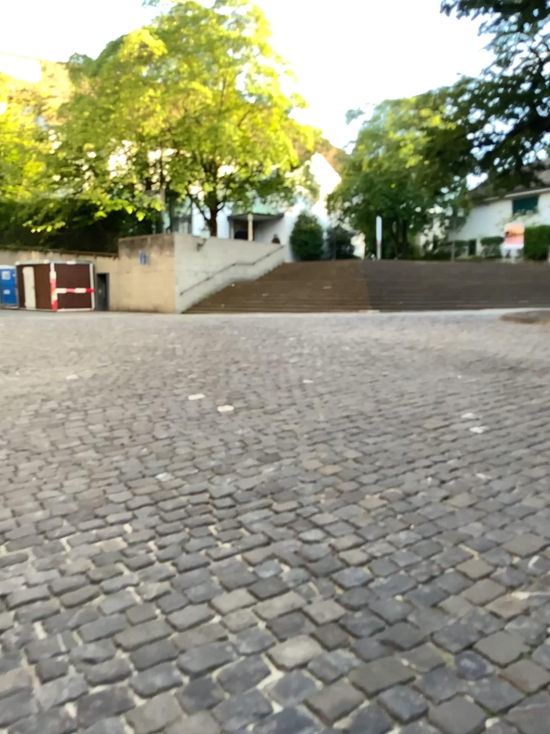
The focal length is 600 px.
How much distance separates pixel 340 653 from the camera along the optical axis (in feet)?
6.61

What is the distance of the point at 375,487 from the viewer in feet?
11.3

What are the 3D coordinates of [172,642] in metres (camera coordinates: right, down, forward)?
(-0.35, 0.98, 2.08)

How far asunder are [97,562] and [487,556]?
1713mm

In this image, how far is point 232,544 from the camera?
281cm

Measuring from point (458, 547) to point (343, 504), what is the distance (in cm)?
68

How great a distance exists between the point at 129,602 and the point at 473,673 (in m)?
1.26

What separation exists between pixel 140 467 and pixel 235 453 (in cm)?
64

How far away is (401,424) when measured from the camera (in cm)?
467

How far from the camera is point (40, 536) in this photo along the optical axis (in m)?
2.91

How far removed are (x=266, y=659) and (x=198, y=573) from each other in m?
0.64

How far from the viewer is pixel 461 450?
4.00m

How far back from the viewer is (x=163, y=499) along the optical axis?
335 centimetres

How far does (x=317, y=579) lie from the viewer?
2490mm

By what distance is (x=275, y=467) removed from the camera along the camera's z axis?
3820 millimetres

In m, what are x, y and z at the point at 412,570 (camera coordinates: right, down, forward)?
(0.59, 0.90, 2.55)

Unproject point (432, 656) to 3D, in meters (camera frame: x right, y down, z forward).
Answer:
(0.53, 0.99, 2.00)
